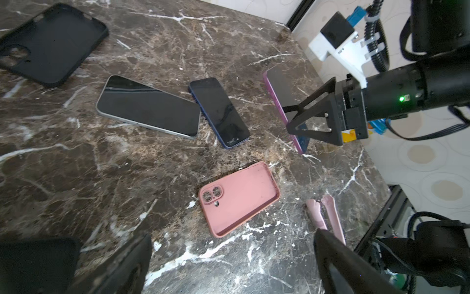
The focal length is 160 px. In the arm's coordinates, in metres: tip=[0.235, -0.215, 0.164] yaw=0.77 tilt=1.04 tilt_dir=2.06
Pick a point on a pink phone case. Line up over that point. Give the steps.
Pink phone case: at (242, 193)
Going straight down, the gripper lands at: (179, 245)
Error right in the picture ~ 0.094 m
Error up in the picture ~ 0.072 m
Picture right, in the arm's axes = (cos(yaw), sin(yaw)) = (cos(0.77), sin(0.77)) = (0.718, 0.696)
Picture up, in the arm's axes = (-sin(yaw), cos(yaw)) = (-0.696, 0.718)
Move = error right * picture right + error up * picture up = 0.094 * (0.718, 0.696) + 0.072 * (-0.696, 0.718) = (0.017, 0.117) m
Goal = tip + move = (0.235, -0.215) + (0.017, 0.117) = (0.252, -0.098) m
Distance to move = sqrt(0.017**2 + 0.117**2) = 0.118 m
Already lined up (within 0.02 m)? 0.118 >= 0.02, so no
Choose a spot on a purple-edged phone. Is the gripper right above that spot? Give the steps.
Purple-edged phone: at (278, 86)
Going straight down, the gripper lands at: (179, 245)
Error right in the picture ~ 0.107 m
Error up in the picture ~ 0.214 m
Picture right, in the arm's axes = (cos(yaw), sin(yaw)) = (cos(0.77), sin(0.77)) = (0.718, 0.696)
Picture up, in the arm's axes = (-sin(yaw), cos(yaw)) = (-0.696, 0.718)
Move = error right * picture right + error up * picture up = 0.107 * (0.718, 0.696) + 0.214 * (-0.696, 0.718) = (-0.072, 0.228) m
Goal = tip + move = (0.235, -0.215) + (-0.072, 0.228) = (0.163, 0.013) m
Distance to move = sqrt((-0.072)**2 + 0.228**2) = 0.239 m
Lined up (within 0.02 m)? 0.239 >= 0.02, so no
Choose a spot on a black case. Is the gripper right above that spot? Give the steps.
Black case: at (57, 39)
Going straight down, the gripper lands at: (179, 245)
Error right in the picture ~ -0.219 m
Error up in the picture ~ 0.254 m
Picture right, in the arm's axes = (cos(yaw), sin(yaw)) = (cos(0.77), sin(0.77)) = (0.718, 0.696)
Picture up, in the arm's axes = (-sin(yaw), cos(yaw)) = (-0.696, 0.718)
Move = error right * picture right + error up * picture up = -0.219 * (0.718, 0.696) + 0.254 * (-0.696, 0.718) = (-0.334, 0.030) m
Goal = tip + move = (0.235, -0.215) + (-0.334, 0.030) = (-0.099, -0.185) m
Distance to move = sqrt((-0.334)**2 + 0.030**2) = 0.335 m
Lined up (within 0.02 m)? 0.335 >= 0.02, so no
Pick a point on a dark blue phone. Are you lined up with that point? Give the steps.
Dark blue phone: at (206, 89)
Going straight down, the gripper lands at: (179, 245)
Error right in the picture ~ 0.011 m
Error up in the picture ~ 0.255 m
Picture right, in the arm's axes = (cos(yaw), sin(yaw)) = (cos(0.77), sin(0.77)) = (0.718, 0.696)
Picture up, in the arm's axes = (-sin(yaw), cos(yaw)) = (-0.696, 0.718)
Move = error right * picture right + error up * picture up = 0.011 * (0.718, 0.696) + 0.255 * (-0.696, 0.718) = (-0.170, 0.191) m
Goal = tip + move = (0.235, -0.215) + (-0.170, 0.191) = (0.065, -0.024) m
Distance to move = sqrt((-0.170)**2 + 0.191**2) = 0.256 m
Lined up (within 0.02 m)? 0.256 >= 0.02, so no
